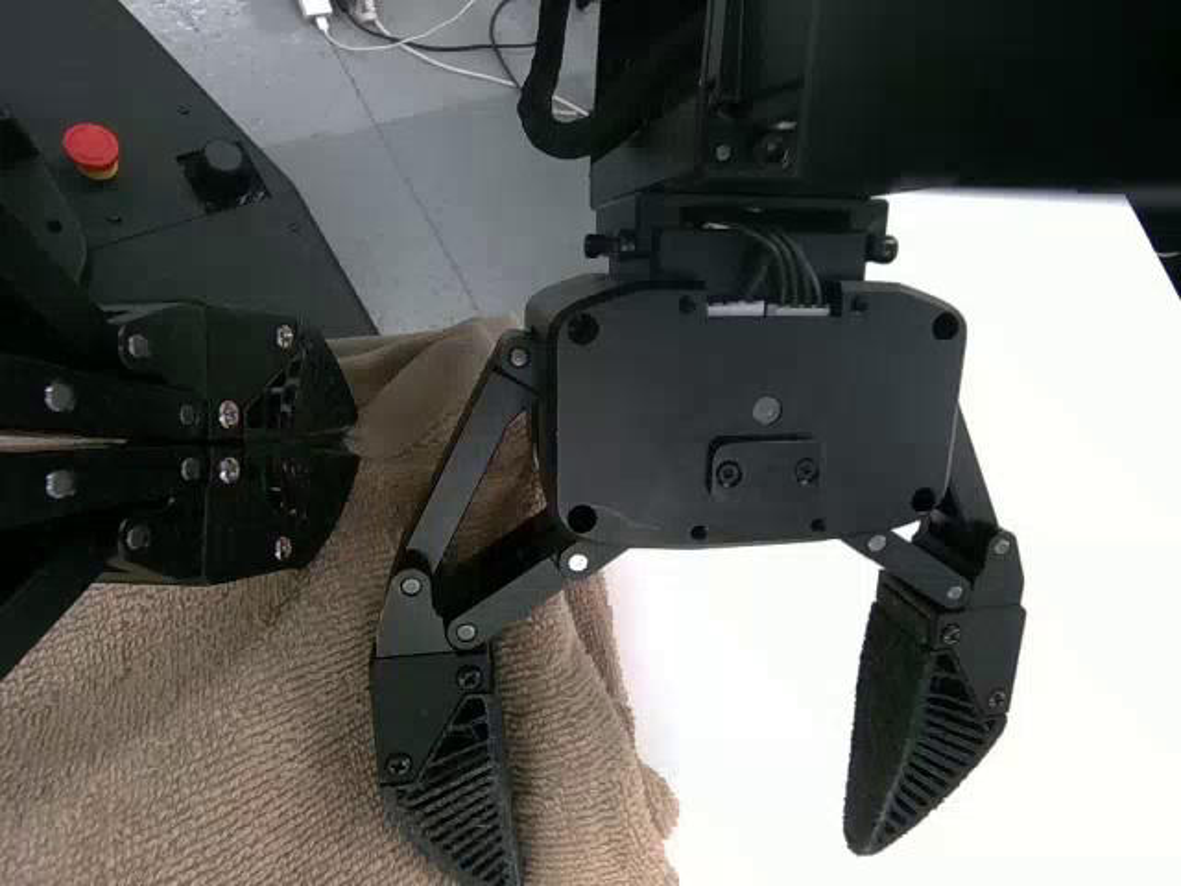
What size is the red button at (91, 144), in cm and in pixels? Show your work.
True span ≈ 4.7 cm
Endpoints: (91, 122), (91, 178)
Apparent span = 178 − 122 = 56 px
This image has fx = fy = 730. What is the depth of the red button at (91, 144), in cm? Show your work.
Distance from the camera = focal length × true span ÷ apparent span = 730 × 4.7 ÷ 56 = 61.3 cm
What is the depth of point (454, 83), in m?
1.240
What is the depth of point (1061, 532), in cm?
38.5
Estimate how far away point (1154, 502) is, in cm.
42.6
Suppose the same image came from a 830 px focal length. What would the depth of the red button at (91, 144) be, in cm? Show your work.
Distance from the camera = focal length × true span ÷ apparent span = 830 × 4.7 ÷ 56 = 69.7 cm
